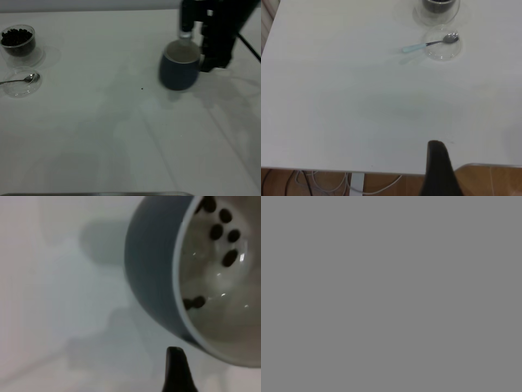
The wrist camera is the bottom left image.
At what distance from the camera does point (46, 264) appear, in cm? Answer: 16.5 cm.
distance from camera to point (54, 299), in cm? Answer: 17.1 cm.
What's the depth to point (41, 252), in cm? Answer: 16.3 cm.
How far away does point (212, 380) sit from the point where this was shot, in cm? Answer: 20.3 cm.
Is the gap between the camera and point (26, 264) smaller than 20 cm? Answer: Yep.
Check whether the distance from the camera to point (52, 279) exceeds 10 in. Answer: Nope.
